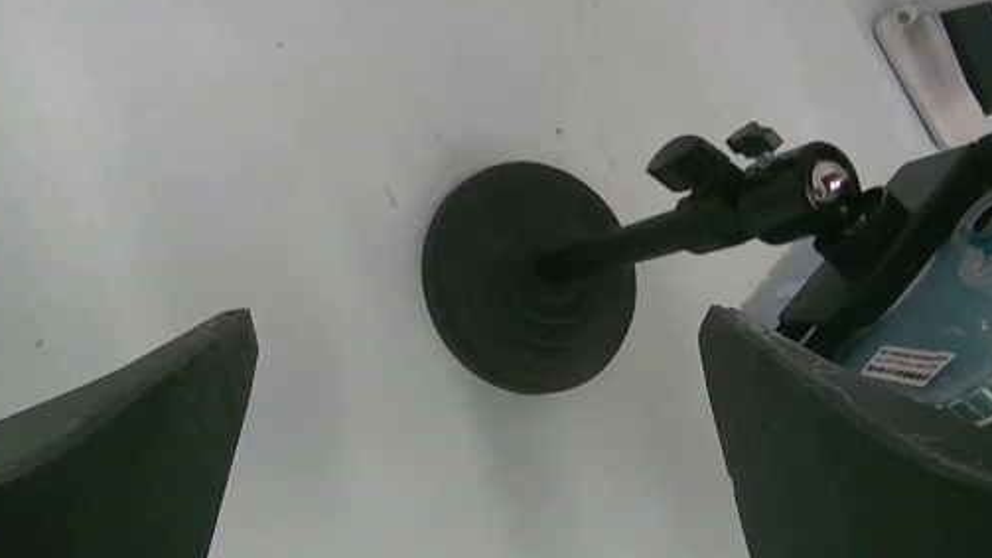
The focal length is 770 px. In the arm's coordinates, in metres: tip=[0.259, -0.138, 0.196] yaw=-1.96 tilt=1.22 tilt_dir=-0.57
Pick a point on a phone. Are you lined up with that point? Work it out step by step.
Phone: at (975, 332)
Going straight down, the gripper lands at: (275, 387)
Gap right in the picture ≈ 0.115 m
Gap up in the picture ≈ -0.001 m
Picture right, in the arm's axes = (cos(yaw), sin(yaw)) = (cos(-1.96), sin(-1.96)) = (-0.379, -0.925)
Picture up, in the arm's axes = (-sin(yaw), cos(yaw)) = (0.925, -0.379)
Move = gap right × picture right + gap up × picture up = 0.115 × (-0.379, -0.925) + (-0.001) × (0.925, -0.379) = (-0.045, -0.106) m
Goal = tip + move = (0.259, -0.138) + (-0.045, -0.106) = (0.214, -0.244) m
Length of the move = √((-0.045)² + (-0.106)²) = 0.115 m
Lined up (within 0.02 m)? 0.115 ≥ 0.02, so no
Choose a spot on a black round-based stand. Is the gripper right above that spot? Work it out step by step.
Black round-based stand: at (527, 332)
Going straight down, the gripper lands at: (275, 387)
Gap right in the picture ≈ 0.111 m
Gap up in the picture ≈ 0.028 m
Picture right, in the arm's axes = (cos(yaw), sin(yaw)) = (cos(-1.96), sin(-1.96)) = (-0.379, -0.925)
Picture up, in the arm's axes = (-sin(yaw), cos(yaw)) = (0.925, -0.379)
Move = gap right × picture right + gap up × picture up = 0.111 × (-0.379, -0.925) + 0.028 × (0.925, -0.379) = (-0.016, -0.113) m
Goal = tip + move = (0.259, -0.138) + (-0.016, -0.113) = (0.243, -0.251) m
Length of the move = √((-0.016)² + (-0.113)²) = 0.114 m
Lined up (within 0.02 m)? 0.114 ≥ 0.02, so no
